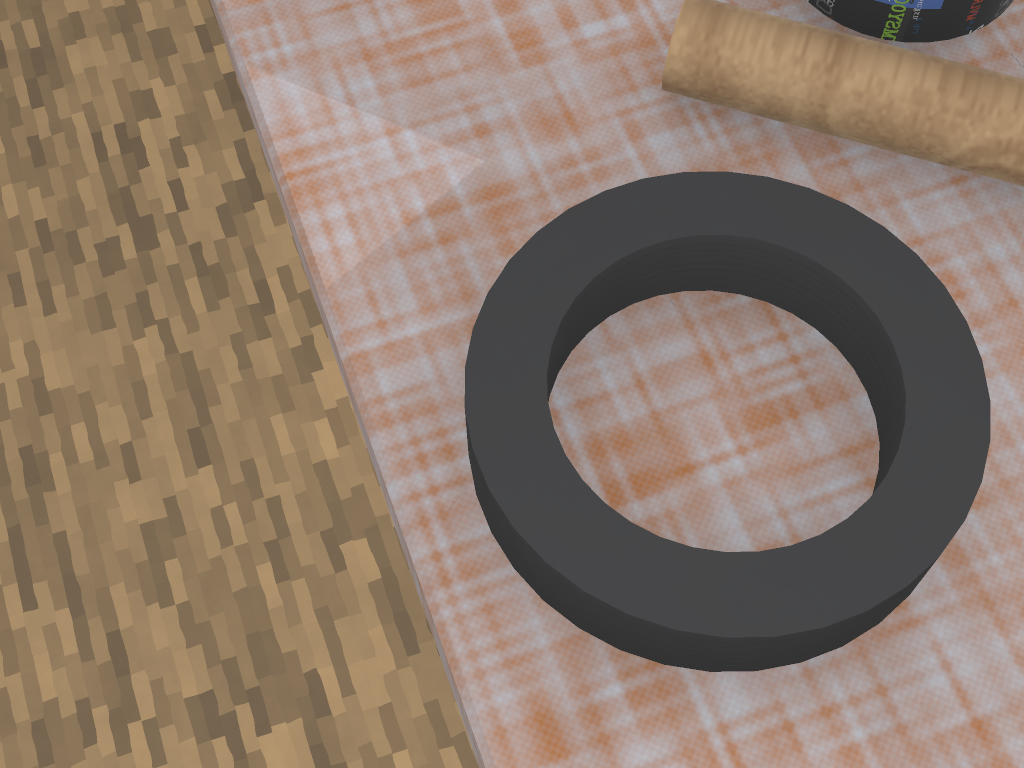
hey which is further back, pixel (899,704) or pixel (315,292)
Pixel (315,292)
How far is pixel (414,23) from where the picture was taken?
About 14.5 inches
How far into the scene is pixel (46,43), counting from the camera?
About 49.7 inches
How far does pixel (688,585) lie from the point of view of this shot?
About 10.6 inches
